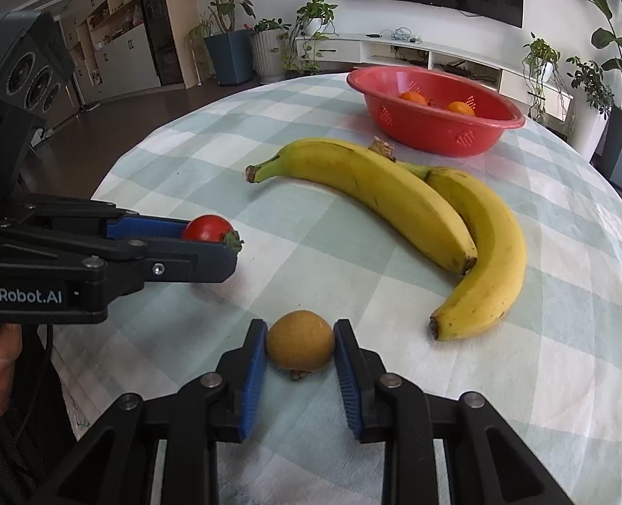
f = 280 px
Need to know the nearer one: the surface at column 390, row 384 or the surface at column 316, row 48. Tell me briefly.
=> The surface at column 390, row 384 is in front.
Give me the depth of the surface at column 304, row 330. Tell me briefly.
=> 10 centimeters.
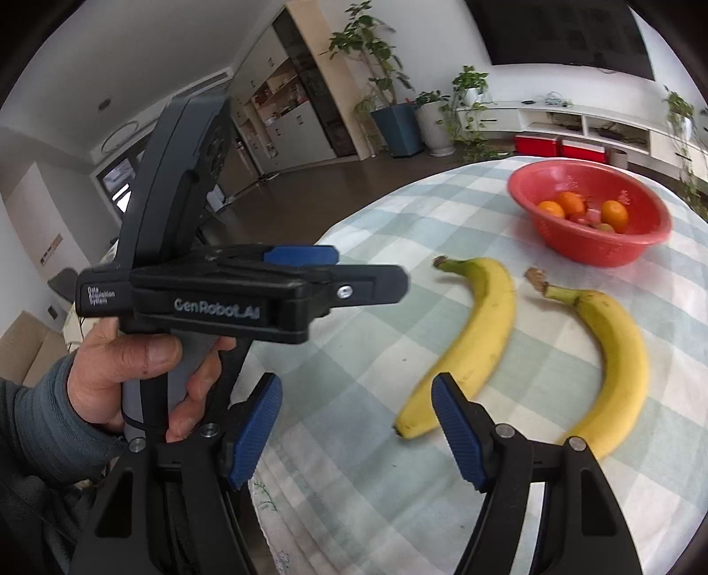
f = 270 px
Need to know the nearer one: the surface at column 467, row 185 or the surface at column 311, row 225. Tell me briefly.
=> The surface at column 467, row 185 is in front.
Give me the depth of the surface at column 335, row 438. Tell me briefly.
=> 17 centimeters.
